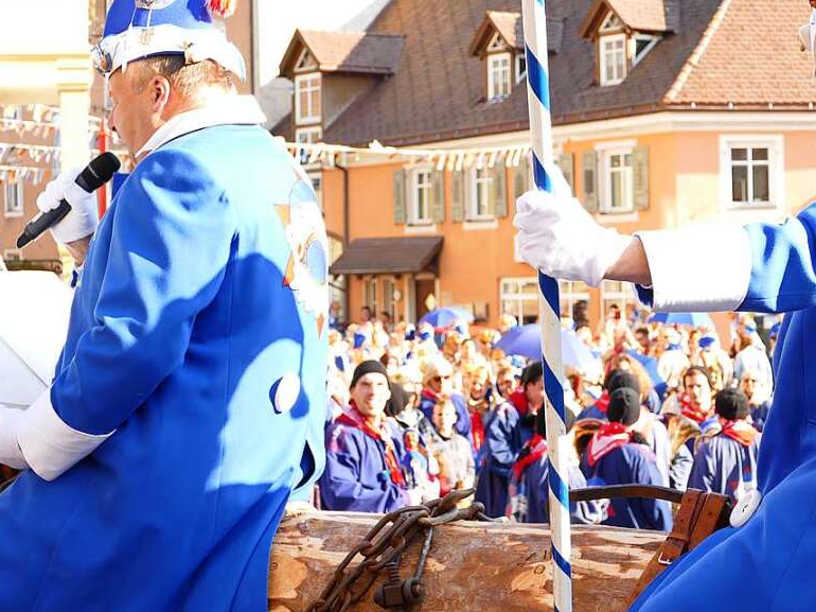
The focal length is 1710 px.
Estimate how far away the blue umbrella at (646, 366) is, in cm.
1494.5
